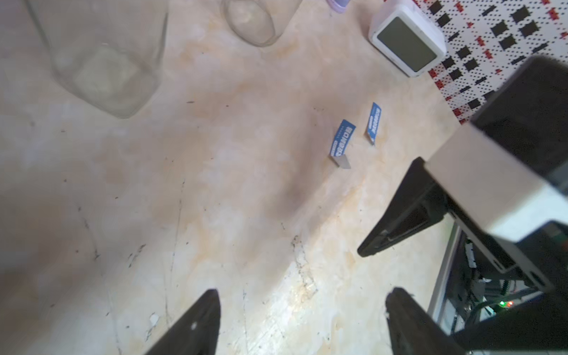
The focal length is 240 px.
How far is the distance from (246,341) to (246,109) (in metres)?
0.20

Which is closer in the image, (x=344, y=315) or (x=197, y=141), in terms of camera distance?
(x=197, y=141)

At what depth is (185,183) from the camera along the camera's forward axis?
215mm

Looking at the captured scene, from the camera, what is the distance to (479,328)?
11.8cm

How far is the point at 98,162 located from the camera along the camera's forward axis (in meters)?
0.19

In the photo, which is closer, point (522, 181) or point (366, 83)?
point (522, 181)

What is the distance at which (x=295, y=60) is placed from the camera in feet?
1.04

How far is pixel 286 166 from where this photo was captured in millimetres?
268

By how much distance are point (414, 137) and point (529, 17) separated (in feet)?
0.98

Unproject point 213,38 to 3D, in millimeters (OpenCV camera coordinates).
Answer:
(-77, -145, 266)

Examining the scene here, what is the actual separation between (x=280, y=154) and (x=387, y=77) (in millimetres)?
284

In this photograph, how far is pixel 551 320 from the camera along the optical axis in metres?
0.10

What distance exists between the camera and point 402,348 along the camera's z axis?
8.2 centimetres

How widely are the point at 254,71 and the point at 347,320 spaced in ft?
0.91

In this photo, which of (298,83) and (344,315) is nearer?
(344,315)

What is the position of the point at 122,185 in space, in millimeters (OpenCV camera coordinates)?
(-122, 5, 194)

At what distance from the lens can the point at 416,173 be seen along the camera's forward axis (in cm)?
15.8

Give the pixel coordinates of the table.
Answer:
(302,311)
